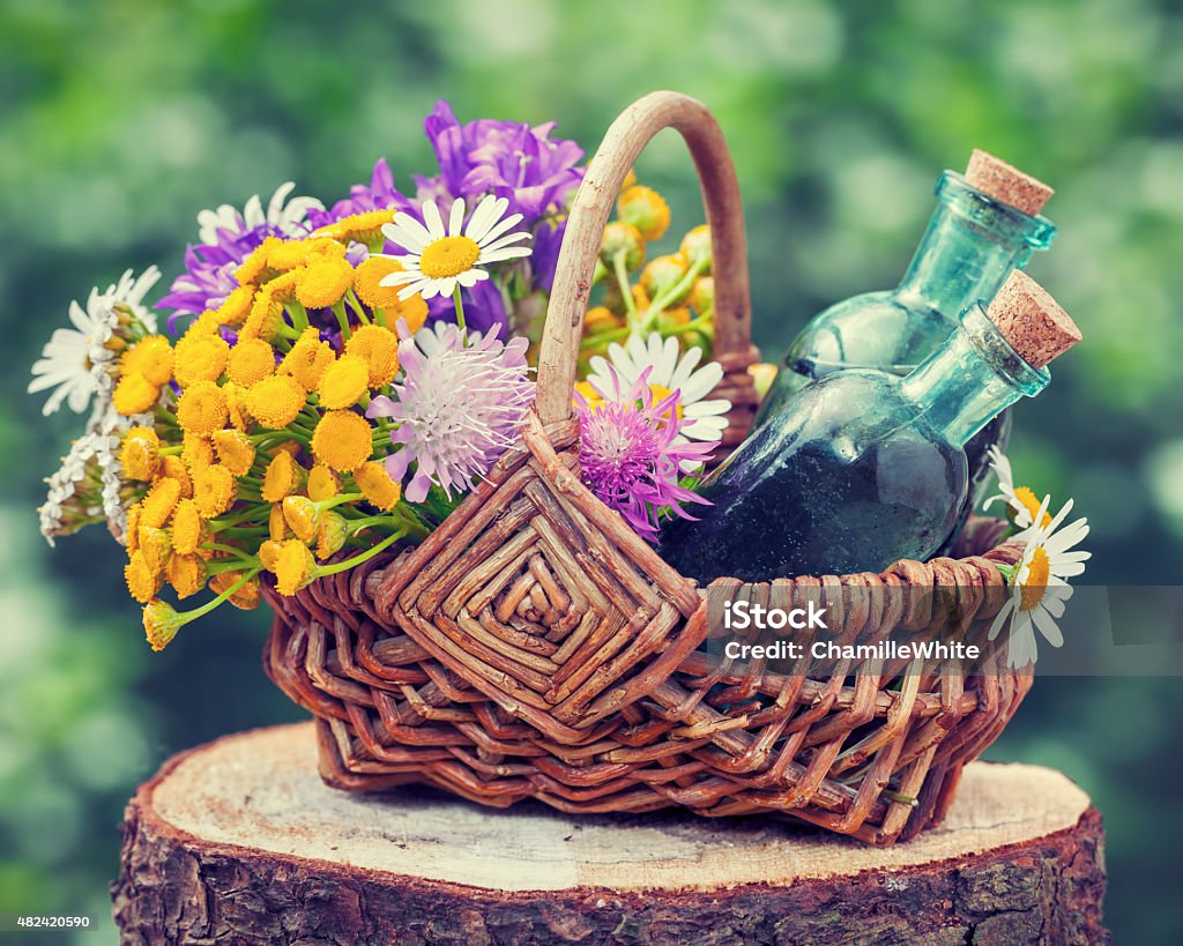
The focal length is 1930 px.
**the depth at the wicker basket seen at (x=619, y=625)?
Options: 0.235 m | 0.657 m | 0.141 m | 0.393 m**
0.393 m

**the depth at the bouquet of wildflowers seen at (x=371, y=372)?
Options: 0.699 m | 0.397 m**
0.397 m

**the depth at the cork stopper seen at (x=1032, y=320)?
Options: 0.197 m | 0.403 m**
0.403 m

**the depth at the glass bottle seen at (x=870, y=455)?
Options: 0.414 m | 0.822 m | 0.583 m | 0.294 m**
0.414 m

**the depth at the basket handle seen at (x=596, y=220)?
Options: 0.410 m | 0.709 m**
0.410 m

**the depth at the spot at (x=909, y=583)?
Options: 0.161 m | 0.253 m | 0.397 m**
0.397 m

